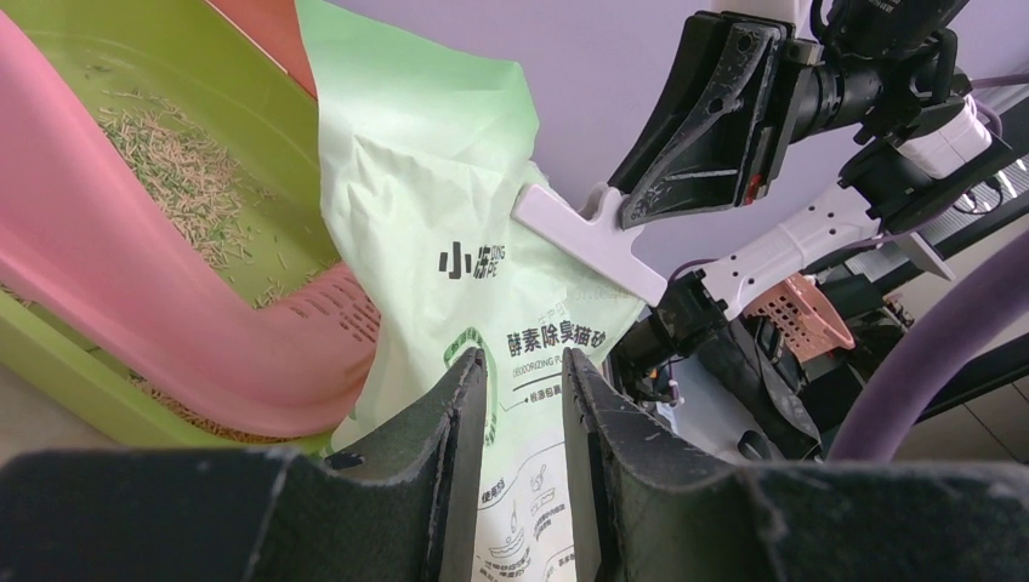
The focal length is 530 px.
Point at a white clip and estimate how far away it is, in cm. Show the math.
Pixel: (584, 233)
Endpoints: (581, 261), (622, 197)
Size in pixels = √((622 - 581)² + (261 - 197)²) = 76 px
Physical size ≈ 4.4 cm
Depth = focal length × physical size / size in pixels = 530 × 4.4 / 76 = 30.7 cm
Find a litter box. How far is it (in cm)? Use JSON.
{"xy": [119, 290], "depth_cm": 20.2}
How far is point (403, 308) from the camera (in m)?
0.166
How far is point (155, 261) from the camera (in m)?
0.209
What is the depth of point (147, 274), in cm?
20.6
